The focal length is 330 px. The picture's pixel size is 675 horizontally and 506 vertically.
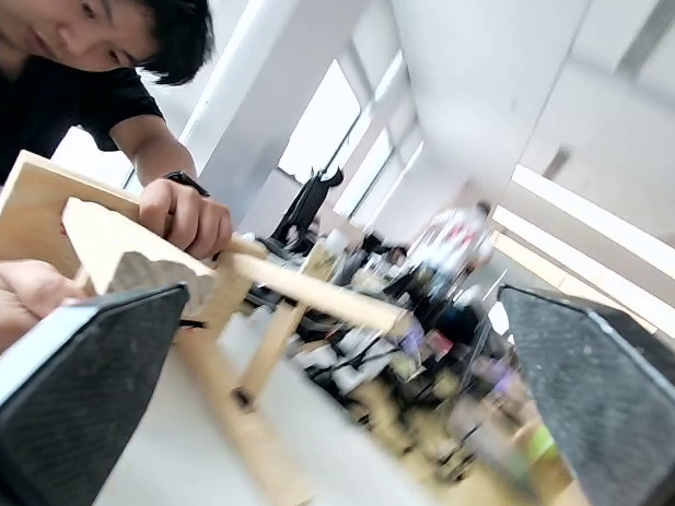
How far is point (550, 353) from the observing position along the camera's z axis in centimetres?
7.2

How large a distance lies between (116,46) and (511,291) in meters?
0.486

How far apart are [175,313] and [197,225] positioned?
22.7cm

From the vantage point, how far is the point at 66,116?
21.36 inches

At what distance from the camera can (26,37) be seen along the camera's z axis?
0.386 m

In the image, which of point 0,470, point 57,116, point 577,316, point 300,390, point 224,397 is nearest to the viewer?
point 0,470

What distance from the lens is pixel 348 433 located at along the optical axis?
43.1 centimetres

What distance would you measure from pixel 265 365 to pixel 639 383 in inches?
11.49

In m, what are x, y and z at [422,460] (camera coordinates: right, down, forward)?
(0.136, 0.331, 0.510)

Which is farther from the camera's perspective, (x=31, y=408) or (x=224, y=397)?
(x=224, y=397)

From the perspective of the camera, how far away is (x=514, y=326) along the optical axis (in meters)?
0.087

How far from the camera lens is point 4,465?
4.5 cm

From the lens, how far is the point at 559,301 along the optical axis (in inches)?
2.77

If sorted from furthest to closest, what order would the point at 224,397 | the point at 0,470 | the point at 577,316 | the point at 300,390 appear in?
the point at 300,390 > the point at 224,397 > the point at 577,316 > the point at 0,470

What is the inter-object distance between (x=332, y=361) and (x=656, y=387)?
527mm

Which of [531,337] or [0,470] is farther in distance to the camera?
[531,337]

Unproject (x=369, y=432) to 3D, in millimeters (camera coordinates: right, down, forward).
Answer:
(47, 267, 479)

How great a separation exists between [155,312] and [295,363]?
0.462m

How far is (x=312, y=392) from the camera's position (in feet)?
1.523

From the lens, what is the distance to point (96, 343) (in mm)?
61

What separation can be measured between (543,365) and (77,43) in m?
0.511

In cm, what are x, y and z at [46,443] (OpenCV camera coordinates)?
(-4.6, 3.0, 5.1)

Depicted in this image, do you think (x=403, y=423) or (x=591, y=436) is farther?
(x=403, y=423)
